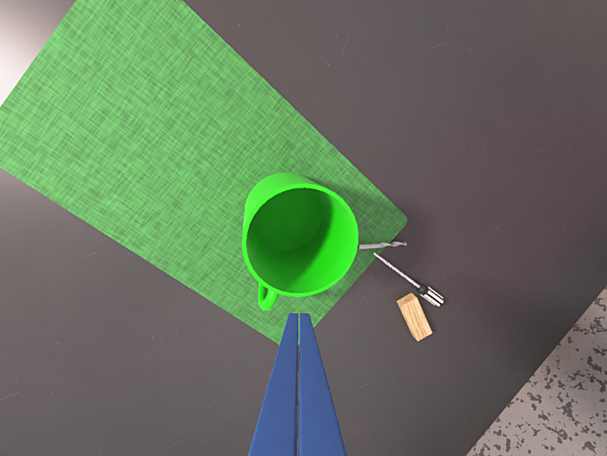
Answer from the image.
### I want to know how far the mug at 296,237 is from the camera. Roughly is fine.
334 millimeters.

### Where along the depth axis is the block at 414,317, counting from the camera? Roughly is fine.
380 millimeters.

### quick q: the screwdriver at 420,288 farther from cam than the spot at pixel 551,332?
No.

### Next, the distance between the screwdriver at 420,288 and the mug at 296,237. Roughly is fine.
174 millimeters.

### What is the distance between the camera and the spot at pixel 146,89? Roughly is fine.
275 millimeters.

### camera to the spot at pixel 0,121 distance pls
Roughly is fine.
262 millimeters.

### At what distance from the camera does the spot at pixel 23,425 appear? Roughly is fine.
339 millimeters.

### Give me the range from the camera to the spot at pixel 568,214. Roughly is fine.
398 millimeters.

